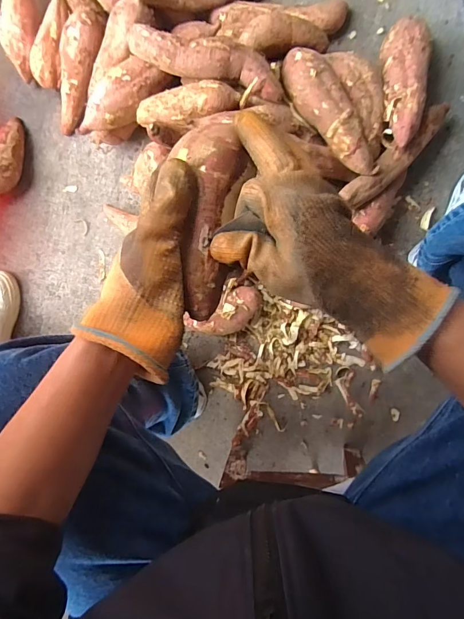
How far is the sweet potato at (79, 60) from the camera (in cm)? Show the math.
Opposite edges: (94, 2), (62, 133)
True span ≈ 24.8 cm
Span in the image = √((94 - 62)² + (133 - 2)²) = 135 px
Focal length ≈ 390 px
Distance = focal length · true span / span in the image = 390 · 24.8 / 135 = 71.6 cm
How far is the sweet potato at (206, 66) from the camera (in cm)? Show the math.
Opposite edges: (128, 41), (280, 83)
True span ≈ 24.5 cm
Span in the image = √((280 - 128)² + (83 - 41)²) = 158 px
Distance = focal length · true span / span in the image = 390 · 24.5 / 158 = 60.5 cm
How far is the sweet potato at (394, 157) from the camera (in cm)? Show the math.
Opposite edges: (347, 204), (449, 110)
True span ≈ 22.4 cm
Span in the image = √((449 - 347)² + (204 - 110)²) = 139 px
Distance = focal length · true span / span in the image = 390 · 22.4 / 139 = 62.8 cm
